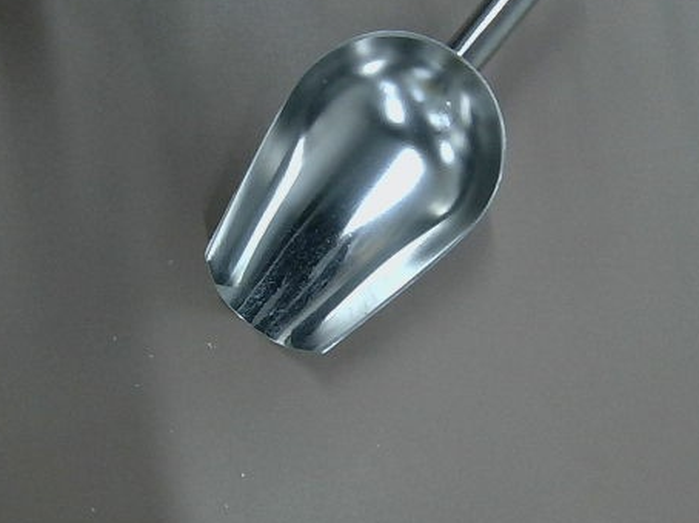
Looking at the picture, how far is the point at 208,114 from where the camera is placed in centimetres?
33.6

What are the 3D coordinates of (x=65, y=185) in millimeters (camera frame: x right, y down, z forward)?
(-131, -35, 327)

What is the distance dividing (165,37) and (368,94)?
3.98 inches

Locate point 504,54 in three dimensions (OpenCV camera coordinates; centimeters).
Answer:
(7.5, -10.0, 35.2)

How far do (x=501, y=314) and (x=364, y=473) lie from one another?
0.101m

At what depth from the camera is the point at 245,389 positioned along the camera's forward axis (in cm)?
33.0

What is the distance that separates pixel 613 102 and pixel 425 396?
0.171 metres

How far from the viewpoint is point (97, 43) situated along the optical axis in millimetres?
332

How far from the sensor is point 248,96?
33.9cm

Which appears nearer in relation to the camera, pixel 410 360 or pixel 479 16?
pixel 479 16

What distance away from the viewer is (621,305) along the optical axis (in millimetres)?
351

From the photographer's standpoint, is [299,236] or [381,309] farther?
[381,309]

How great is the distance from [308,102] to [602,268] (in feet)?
0.537

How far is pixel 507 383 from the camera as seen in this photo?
0.343m

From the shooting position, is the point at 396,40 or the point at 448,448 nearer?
the point at 396,40

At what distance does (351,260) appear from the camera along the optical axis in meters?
0.320

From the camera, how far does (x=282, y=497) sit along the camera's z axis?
0.329 m
